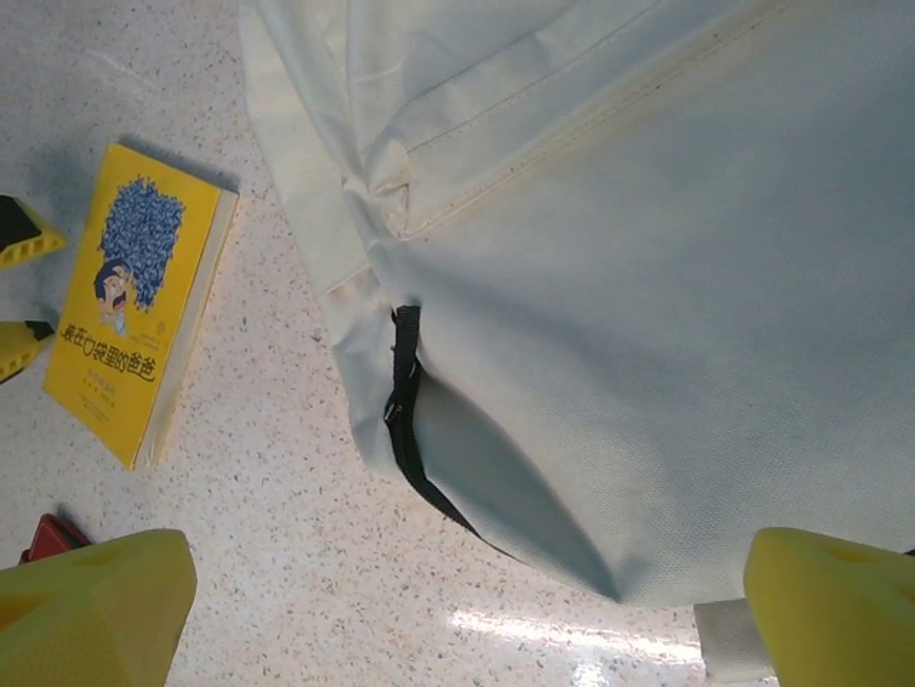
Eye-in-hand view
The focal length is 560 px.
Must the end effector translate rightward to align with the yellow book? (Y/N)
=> N.
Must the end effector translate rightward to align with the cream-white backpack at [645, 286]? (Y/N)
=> Y.
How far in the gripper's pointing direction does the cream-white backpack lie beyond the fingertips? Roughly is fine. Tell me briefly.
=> 12 centimetres ahead.
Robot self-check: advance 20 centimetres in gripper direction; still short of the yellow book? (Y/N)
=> Y.
